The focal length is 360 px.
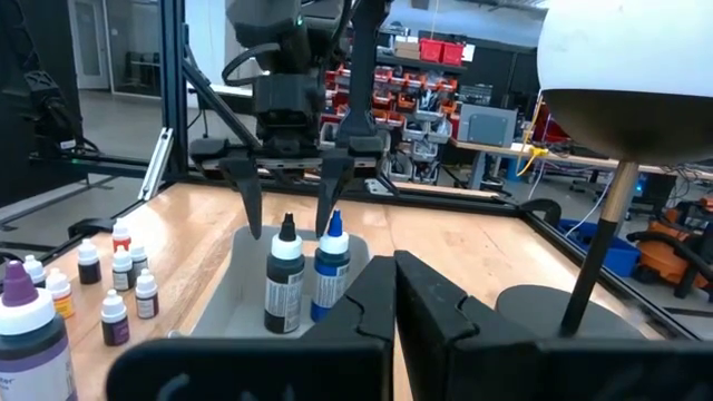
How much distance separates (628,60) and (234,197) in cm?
60.5

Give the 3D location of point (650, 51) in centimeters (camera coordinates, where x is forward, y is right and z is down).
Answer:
(24.1, 19.6, -10.1)

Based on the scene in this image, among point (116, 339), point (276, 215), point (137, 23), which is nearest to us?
point (116, 339)

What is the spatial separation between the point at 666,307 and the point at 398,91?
204.1cm

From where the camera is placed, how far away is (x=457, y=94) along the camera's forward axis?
88.42 inches

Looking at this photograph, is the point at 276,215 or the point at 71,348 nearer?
the point at 71,348

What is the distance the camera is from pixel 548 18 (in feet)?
1.000

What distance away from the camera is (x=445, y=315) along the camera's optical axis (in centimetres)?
6.7

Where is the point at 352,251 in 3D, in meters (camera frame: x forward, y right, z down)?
(0.387, -0.006, 0.052)

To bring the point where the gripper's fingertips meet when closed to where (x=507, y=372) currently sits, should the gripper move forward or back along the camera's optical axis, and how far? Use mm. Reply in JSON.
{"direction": "back", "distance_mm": 68}

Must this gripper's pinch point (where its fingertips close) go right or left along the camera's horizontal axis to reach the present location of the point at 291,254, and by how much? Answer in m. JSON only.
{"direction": "left", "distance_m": 0.070}

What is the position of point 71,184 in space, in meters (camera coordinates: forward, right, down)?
(2.792, -2.234, -0.141)

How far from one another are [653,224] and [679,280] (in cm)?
38.0

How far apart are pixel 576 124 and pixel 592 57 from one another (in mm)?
61

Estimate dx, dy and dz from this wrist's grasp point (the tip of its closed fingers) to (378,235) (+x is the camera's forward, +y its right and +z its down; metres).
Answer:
(0.490, 0.022, 0.036)

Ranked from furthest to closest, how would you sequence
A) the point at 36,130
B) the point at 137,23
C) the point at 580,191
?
the point at 137,23 → the point at 580,191 → the point at 36,130

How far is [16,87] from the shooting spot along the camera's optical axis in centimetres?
64.0

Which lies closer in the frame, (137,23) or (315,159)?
(315,159)

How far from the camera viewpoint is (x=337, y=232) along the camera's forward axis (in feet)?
1.129

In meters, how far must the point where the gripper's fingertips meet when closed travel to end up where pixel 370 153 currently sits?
0.249

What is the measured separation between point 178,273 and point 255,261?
110mm

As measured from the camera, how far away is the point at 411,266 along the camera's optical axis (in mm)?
93

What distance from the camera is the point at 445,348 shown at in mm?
62

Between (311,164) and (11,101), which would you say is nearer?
(311,164)

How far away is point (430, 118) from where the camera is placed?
2.244 meters

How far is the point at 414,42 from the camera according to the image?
7.013 ft

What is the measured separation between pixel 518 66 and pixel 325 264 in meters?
4.856
